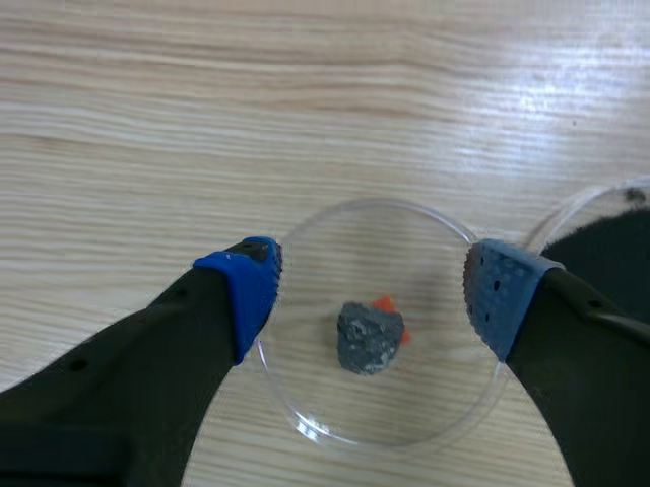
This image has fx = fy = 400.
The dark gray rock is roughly 21 millimetres across.
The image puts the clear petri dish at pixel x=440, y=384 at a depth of 151 millimetres.
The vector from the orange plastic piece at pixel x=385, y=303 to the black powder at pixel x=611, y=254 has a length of 83 millimetres.
